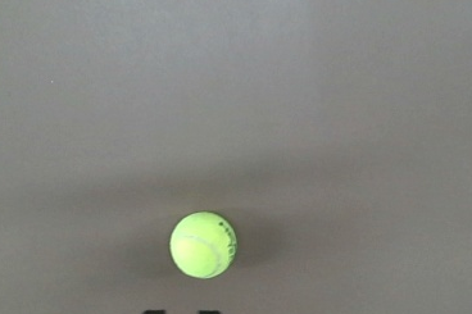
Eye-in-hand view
Q: Is the ball located at x=204, y=246's width bigger than 9 cm?
A: no
Q: Need depth of the ball located at x=204, y=246 from the camera. Tell me briefly.
A: 48.7 cm, roughly.
